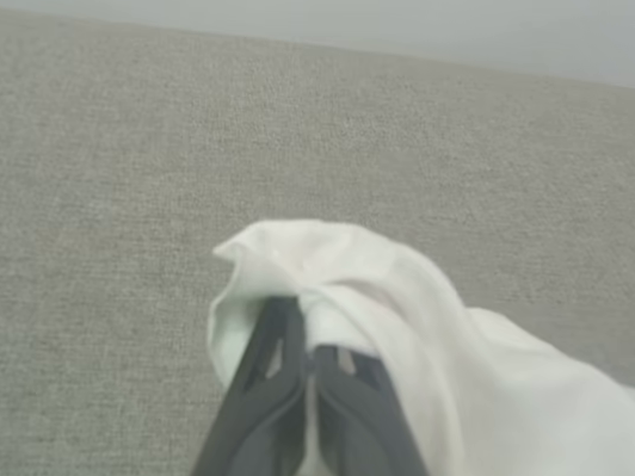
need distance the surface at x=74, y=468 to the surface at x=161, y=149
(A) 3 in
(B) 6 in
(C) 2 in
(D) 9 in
B
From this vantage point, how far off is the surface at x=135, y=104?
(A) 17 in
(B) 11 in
B
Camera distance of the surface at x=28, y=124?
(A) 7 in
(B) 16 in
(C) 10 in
C
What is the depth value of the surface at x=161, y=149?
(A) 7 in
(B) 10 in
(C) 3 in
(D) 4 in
B
